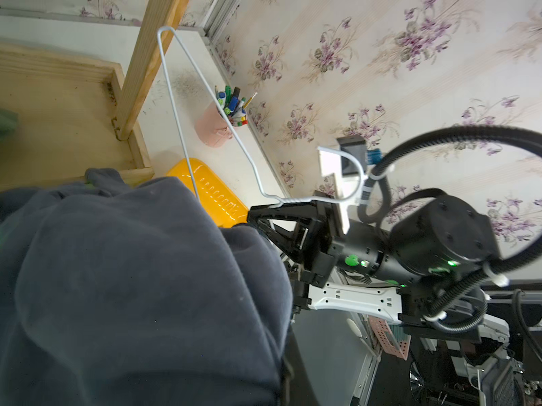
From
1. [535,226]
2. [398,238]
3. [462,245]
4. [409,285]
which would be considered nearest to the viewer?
[462,245]

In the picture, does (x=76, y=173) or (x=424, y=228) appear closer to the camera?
(x=424, y=228)

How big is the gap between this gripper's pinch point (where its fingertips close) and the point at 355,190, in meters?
0.158

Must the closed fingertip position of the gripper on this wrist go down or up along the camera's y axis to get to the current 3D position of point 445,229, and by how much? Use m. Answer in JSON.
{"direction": "up", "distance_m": 0.028}

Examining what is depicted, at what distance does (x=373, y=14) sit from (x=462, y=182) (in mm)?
441

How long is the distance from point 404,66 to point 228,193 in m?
0.513

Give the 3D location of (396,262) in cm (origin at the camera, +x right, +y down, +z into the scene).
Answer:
(13.5, 6.0, 24.3)

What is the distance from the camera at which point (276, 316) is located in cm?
8.4

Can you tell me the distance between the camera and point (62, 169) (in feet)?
1.380

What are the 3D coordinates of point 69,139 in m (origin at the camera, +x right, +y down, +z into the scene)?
(-0.382, -0.113, 0.439)

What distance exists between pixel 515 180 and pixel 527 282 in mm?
244

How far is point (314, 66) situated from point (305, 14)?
0.402 ft

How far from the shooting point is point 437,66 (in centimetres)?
50.0

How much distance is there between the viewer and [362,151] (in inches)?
8.39

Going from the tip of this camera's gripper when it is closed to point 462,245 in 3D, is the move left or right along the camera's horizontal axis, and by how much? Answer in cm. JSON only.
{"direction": "right", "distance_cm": 15.8}

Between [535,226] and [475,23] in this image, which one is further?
[535,226]

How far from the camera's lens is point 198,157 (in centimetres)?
61.1

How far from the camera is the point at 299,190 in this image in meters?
0.865

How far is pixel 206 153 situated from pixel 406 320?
23.25 inches

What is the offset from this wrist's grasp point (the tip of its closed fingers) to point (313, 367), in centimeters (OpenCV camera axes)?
(12.4, 41.1, 58.6)

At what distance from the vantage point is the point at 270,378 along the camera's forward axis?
2.56 inches

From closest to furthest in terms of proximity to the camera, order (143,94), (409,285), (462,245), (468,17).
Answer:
1. (462,245)
2. (409,285)
3. (143,94)
4. (468,17)

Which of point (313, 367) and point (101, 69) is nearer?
point (101, 69)

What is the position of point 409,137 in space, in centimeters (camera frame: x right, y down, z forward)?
(36.3, -16.1, 58.6)

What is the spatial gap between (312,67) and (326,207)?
0.556 metres

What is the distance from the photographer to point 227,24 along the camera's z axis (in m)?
0.762

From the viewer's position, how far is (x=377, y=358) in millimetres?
895
